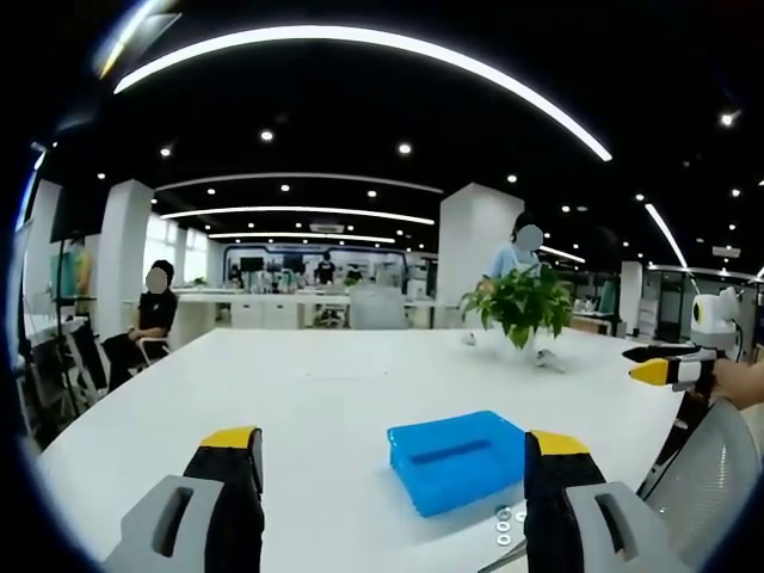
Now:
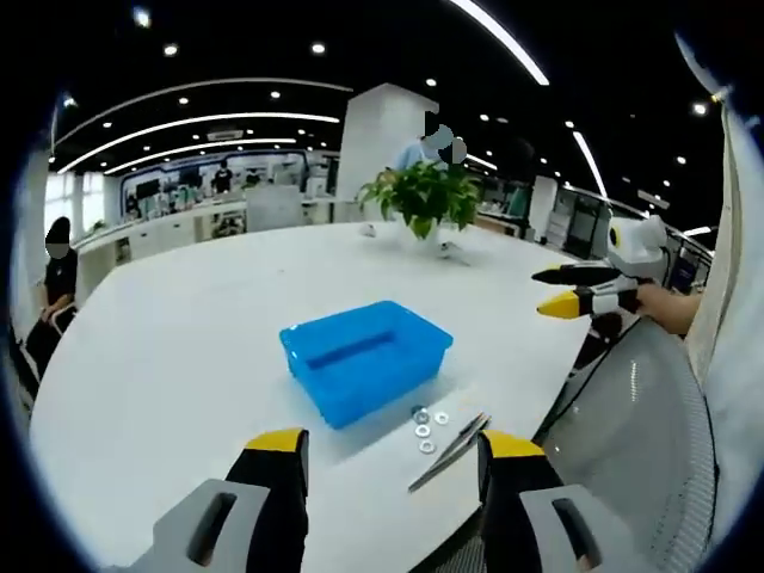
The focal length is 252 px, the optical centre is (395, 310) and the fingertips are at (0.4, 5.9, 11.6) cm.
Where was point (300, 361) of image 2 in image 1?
[402, 456]
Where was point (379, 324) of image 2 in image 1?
[477, 431]
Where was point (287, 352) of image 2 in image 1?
[391, 447]
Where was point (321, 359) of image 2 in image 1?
[421, 458]
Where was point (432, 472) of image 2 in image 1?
[504, 560]
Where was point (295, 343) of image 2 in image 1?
[400, 440]
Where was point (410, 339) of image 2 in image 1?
[503, 446]
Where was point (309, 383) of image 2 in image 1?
[408, 476]
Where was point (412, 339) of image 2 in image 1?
[505, 446]
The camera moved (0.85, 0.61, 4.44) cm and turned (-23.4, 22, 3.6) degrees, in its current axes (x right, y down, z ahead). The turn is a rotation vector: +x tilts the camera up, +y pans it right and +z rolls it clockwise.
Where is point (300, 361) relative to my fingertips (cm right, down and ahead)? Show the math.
Match in image 1: (402, 456)
Lens distortion: too large to triangulate
Depth ≈ 22.7 cm
Right of the camera ≈ -9.2 cm
Down from the camera ≈ 4.9 cm
From the fingertips = (right, down, depth) - fingertips = (-9.2, 4.9, 22.7) - (0.4, 5.9, 11.6) = (-9.6, -1.0, 11.1) cm
If I closed now, would that point be between the fingertips? no
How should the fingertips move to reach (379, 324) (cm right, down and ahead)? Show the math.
Match in image 1: (477, 431)
Lens distortion: too large to triangulate
Depth ≈ 35.3 cm
Right of the camera = (x - centre x) × depth / focal length = (379 - 395) × 35.3 / 252 = -2.2 cm
Down from the camera = (y - centre y) × depth / focal length = (324 - 310) × 35.3 / 252 = 2.0 cm
From the fingertips = (right, down, depth) - fingertips = (-2.2, 2.0, 35.3) - (0.4, 5.9, 11.6) = (-2.6, -3.9, 23.7) cm
If I closed now, would that point be between the fingertips? no
